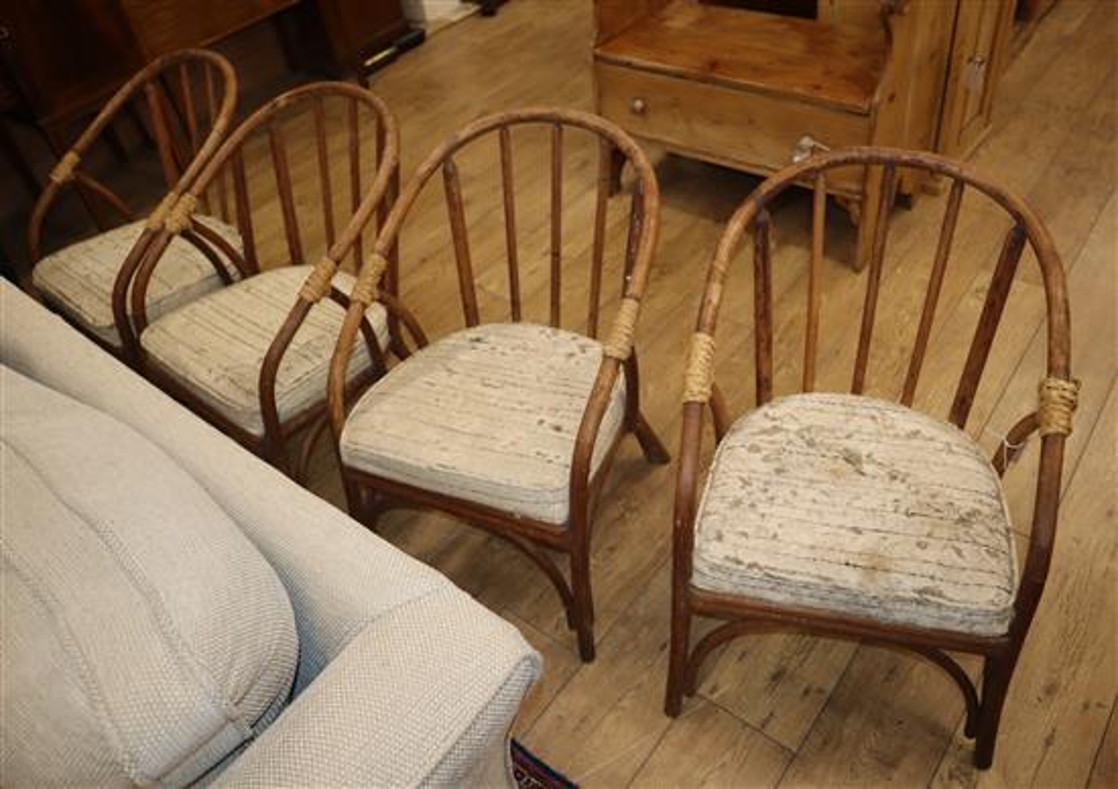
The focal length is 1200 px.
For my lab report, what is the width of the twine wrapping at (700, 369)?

0.1 feet

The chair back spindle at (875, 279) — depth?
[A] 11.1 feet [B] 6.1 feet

[B] 6.1 feet

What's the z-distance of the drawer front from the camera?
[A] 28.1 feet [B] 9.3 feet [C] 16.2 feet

[B] 9.3 feet

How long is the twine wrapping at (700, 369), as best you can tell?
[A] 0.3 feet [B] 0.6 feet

[A] 0.3 feet

